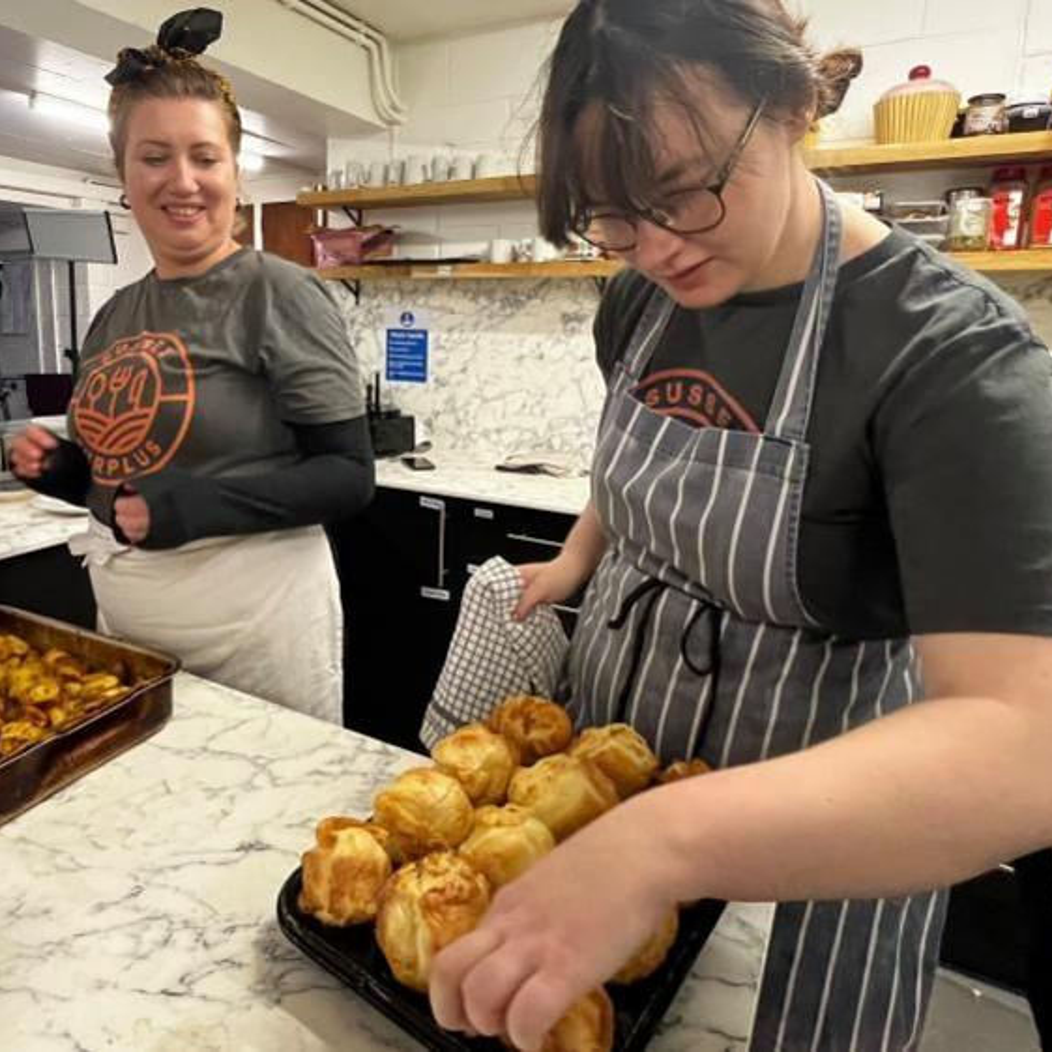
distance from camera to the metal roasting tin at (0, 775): 91.9 cm
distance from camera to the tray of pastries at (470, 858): 75.2 cm
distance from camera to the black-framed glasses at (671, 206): 75.9 cm
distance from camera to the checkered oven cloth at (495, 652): 114.2 cm
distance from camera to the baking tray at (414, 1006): 67.9 cm
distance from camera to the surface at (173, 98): 132.1 cm
